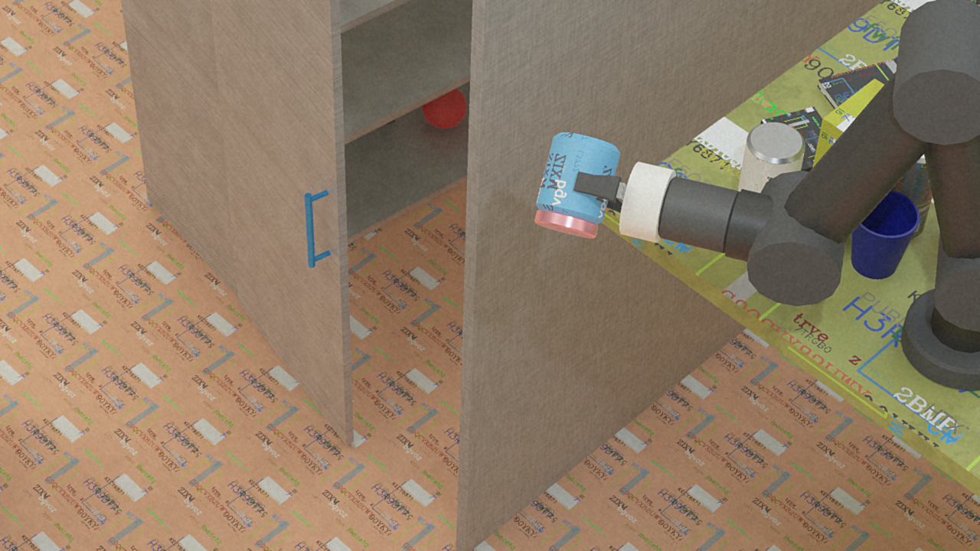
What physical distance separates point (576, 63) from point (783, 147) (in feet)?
1.204

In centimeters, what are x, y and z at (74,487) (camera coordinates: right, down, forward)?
(-65.1, 33.3, 324.9)

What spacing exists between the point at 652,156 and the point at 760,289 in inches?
29.21

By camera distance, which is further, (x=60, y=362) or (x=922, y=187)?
(x=60, y=362)

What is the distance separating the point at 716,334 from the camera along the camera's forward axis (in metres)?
3.427

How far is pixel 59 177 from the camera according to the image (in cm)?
369.6

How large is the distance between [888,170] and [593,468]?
4.392 ft

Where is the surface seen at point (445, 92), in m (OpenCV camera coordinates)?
(-0.076, -0.311, 3.513)

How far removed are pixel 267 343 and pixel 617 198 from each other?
1395 mm

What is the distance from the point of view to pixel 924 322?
2264 mm

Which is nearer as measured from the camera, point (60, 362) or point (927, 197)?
point (927, 197)

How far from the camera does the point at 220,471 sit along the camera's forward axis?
129.08 inches

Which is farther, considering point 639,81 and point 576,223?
point 639,81

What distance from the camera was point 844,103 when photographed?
227.4cm

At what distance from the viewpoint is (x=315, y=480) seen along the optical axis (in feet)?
10.732

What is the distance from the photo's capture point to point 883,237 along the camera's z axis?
2.284m

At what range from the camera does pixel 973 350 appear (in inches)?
87.95

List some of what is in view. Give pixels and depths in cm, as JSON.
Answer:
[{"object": "cup", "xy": [884, 236], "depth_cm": 228.4}]
